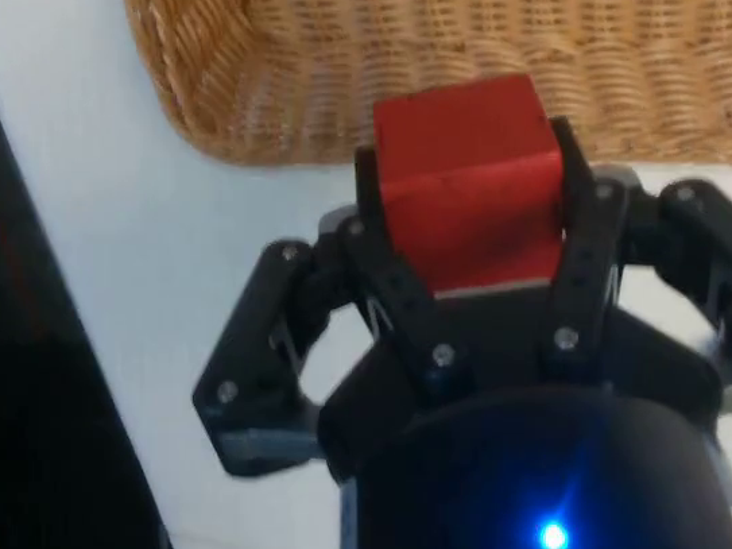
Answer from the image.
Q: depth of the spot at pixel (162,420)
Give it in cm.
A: 57.1cm
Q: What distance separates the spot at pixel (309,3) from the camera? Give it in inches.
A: 14.4in
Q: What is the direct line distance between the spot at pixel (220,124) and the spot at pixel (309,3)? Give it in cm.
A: 6.7cm
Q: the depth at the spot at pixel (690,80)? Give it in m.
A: 0.362m
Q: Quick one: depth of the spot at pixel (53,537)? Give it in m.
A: 1.817m
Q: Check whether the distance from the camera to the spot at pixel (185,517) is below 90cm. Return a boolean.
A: true
